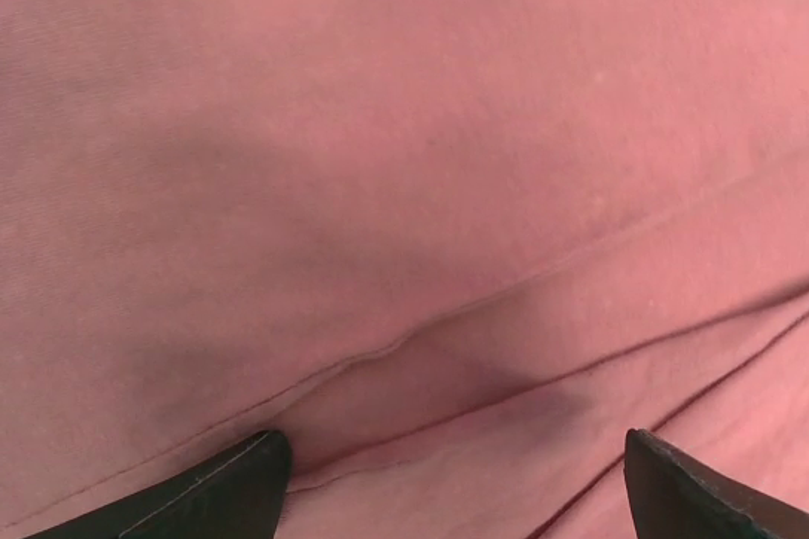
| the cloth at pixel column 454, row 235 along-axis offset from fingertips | 1.3 in |
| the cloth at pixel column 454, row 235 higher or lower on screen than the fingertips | higher |
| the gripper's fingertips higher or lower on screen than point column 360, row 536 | higher |
